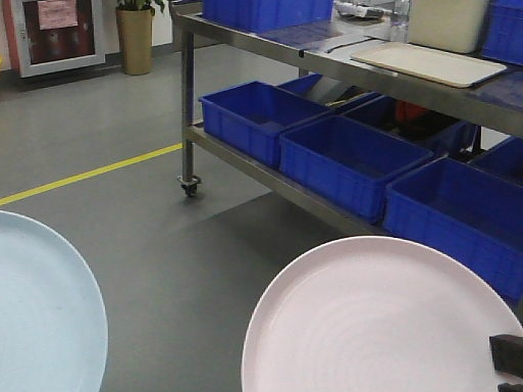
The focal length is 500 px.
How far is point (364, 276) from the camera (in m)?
0.37
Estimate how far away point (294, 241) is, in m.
2.15
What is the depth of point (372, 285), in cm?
36.3
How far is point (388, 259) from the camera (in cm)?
36.6
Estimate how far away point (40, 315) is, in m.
0.36
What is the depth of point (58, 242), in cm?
36.9
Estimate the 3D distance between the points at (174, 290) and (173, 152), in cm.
113.6
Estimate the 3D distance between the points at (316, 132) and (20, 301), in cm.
165.2
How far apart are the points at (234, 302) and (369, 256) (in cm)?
151.9
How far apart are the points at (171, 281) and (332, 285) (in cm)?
165.6
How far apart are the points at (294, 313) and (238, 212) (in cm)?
200.8
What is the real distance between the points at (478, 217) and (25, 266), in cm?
162.0
